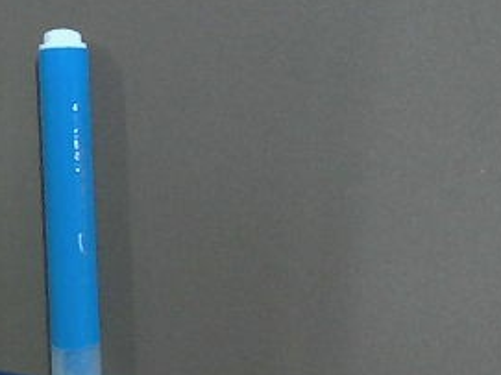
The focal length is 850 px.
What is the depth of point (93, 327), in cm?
26.1
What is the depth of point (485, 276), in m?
0.253
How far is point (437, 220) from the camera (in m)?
0.256
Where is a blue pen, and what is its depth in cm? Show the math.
Pixel: (63, 67)
Edges: (47, 250), (95, 248)
Span in pixels = sqrt((95 - 47)^2 + (250 - 248)^2) = 48 px
Physical span: about 1.5 cm
Depth = focal length * physical span / span in pixels = 850 * 1.5 / 48 = 26.6 cm
